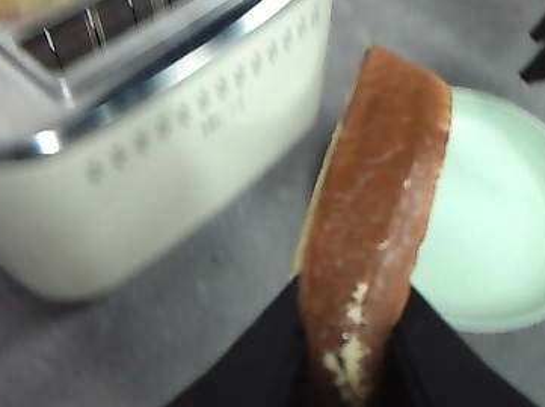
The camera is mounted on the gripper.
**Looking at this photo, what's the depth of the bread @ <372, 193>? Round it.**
9cm

